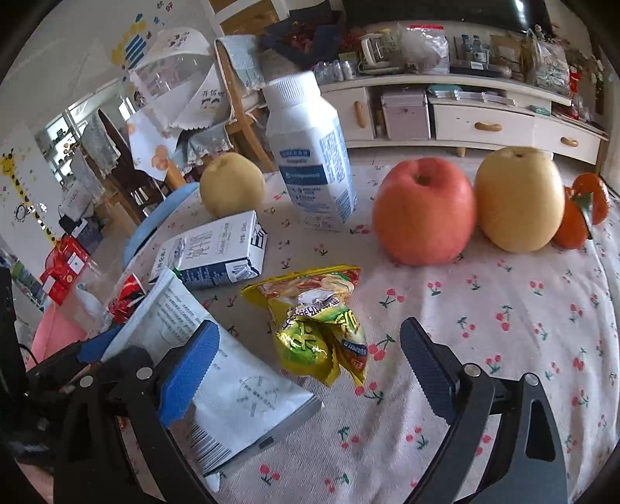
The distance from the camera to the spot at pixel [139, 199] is 1.246 metres.
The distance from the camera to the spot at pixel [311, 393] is 0.123 metres.
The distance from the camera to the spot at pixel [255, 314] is 0.178 metres.
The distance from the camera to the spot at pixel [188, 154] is 1.230 metres.
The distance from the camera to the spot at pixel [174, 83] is 0.874 metres.
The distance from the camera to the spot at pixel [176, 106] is 0.916 metres.
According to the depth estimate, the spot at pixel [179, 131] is 1.004 metres from the camera.
